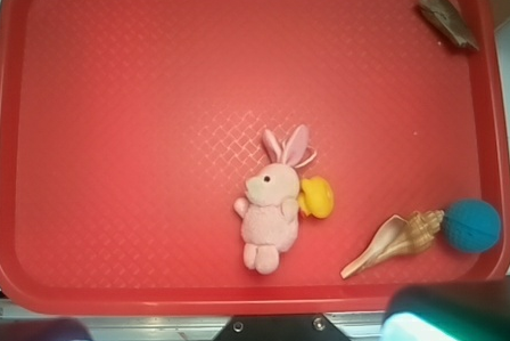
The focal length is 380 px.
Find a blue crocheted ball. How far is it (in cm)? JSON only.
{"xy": [471, 226], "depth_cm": 29.3}
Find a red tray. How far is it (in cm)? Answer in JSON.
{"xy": [131, 100], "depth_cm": 32.7}
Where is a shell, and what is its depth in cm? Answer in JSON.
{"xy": [396, 240], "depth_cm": 30.4}
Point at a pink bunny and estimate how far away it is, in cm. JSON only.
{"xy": [274, 206], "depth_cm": 30.1}
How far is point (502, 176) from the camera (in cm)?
30.7
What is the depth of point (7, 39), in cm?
31.5
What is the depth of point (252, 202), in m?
0.308
